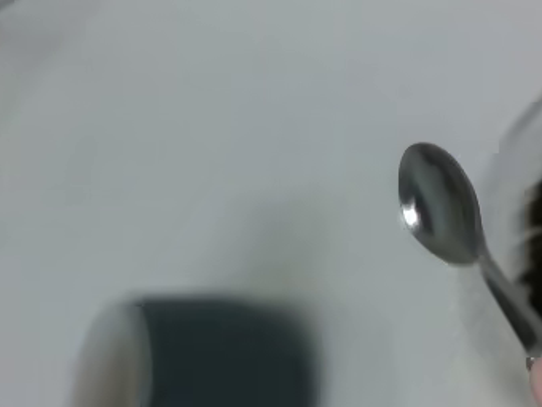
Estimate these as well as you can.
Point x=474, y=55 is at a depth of 0.382 m.
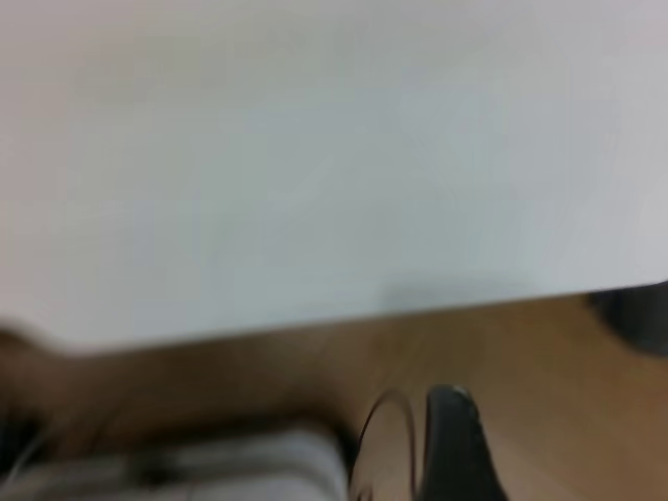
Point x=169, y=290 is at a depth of 0.409 m.
